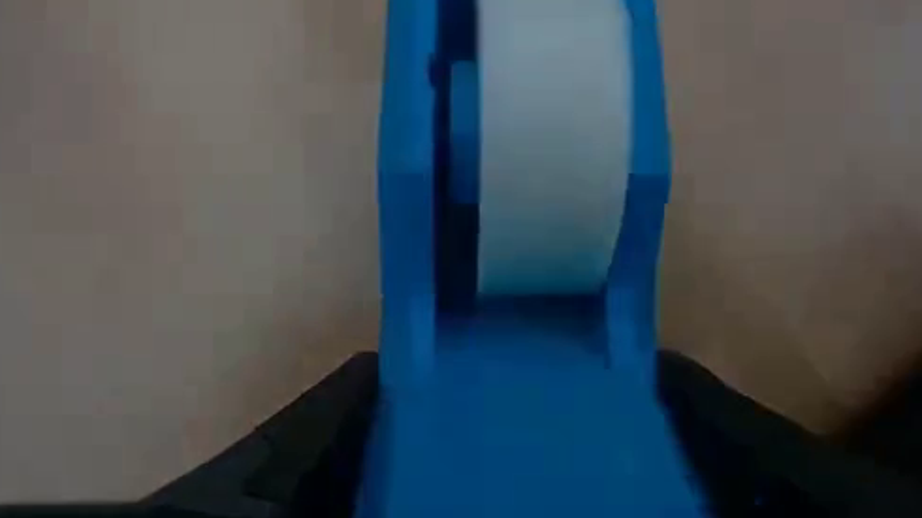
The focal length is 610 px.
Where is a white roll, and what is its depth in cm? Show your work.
Position in the image: (556, 80)
Edge pixels: (480, 132), (629, 132)
Size in pixels = 629 - 480 = 149 px
Real size ~ 1.9 cm
Depth = focal length * real size / size in pixels = 610 * 1.9 / 149 = 7.8 cm
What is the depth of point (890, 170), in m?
0.149
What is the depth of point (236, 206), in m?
0.147
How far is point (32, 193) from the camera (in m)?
0.146
